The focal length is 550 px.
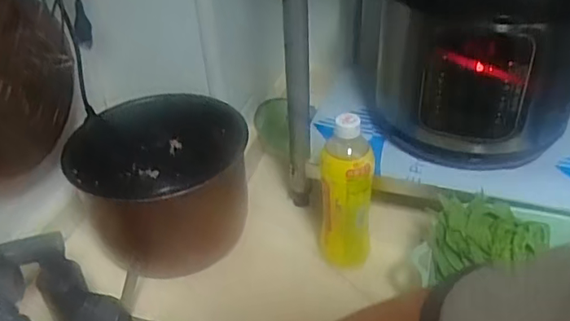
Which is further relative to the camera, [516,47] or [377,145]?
[377,145]

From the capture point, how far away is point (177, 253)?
28.89 inches

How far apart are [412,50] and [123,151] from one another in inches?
18.07

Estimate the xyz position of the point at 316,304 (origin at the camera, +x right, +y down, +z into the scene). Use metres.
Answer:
(0.041, 0.187, 0.712)

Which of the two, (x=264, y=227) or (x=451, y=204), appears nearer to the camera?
(x=451, y=204)

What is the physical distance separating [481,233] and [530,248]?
66 mm

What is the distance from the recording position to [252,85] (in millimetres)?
1023

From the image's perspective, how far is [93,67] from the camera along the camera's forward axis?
890 millimetres

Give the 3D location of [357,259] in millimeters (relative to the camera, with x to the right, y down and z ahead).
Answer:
(101, 137, 754)

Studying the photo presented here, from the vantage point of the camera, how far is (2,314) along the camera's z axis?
1.280 feet

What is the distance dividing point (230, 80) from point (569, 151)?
58.3 centimetres

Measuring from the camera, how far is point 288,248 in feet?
2.43

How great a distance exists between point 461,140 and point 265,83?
42.1cm

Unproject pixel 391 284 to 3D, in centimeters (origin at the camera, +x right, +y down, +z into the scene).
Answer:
(13.3, 15.5, 68.4)

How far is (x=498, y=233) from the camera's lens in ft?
2.11

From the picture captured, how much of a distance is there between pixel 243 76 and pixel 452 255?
53.4 cm

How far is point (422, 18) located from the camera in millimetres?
647

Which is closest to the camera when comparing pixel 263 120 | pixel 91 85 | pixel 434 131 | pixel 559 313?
pixel 559 313

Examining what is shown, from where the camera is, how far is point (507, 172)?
0.76 meters

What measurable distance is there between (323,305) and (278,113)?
40.3 centimetres

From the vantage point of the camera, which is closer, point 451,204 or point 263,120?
point 451,204

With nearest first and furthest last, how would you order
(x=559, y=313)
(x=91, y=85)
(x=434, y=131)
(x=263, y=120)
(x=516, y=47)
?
(x=559, y=313)
(x=516, y=47)
(x=434, y=131)
(x=91, y=85)
(x=263, y=120)

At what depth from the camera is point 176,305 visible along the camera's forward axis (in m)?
0.73
